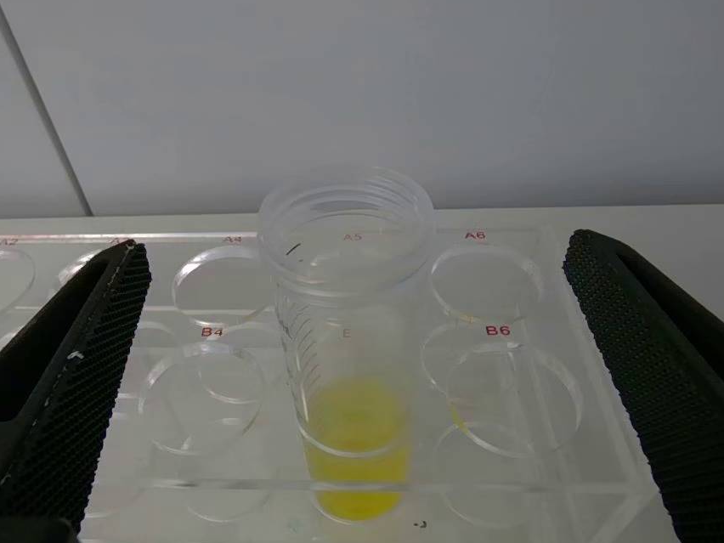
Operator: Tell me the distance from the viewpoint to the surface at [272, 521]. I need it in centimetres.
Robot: about 17.3 cm
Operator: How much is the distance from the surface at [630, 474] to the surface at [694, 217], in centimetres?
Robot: about 15.7 cm
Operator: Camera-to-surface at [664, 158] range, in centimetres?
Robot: about 29.1 cm
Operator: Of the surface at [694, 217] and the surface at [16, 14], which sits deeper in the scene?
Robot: the surface at [694, 217]
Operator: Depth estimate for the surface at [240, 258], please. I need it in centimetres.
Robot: about 25.6 cm
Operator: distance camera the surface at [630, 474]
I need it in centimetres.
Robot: about 19.1 cm
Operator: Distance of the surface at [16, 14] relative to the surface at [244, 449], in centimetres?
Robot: about 20.4 cm
